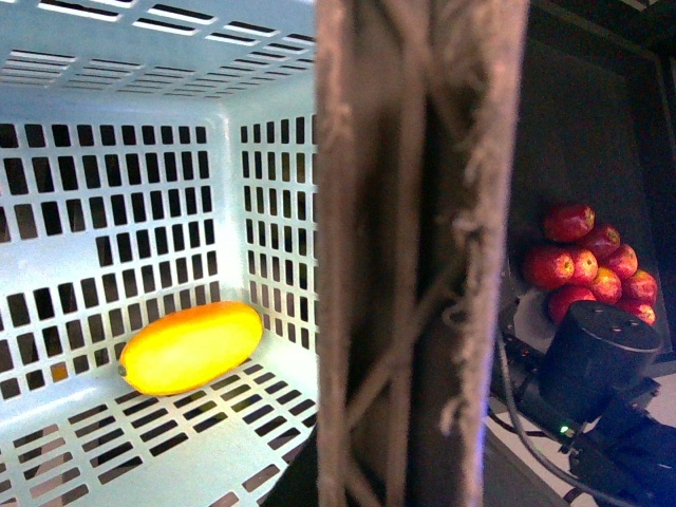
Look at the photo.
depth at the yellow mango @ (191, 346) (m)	0.311
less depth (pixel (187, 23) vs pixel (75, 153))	pixel (187, 23)
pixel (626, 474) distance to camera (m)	0.258
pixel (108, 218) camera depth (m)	0.282
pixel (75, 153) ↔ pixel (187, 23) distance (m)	0.155
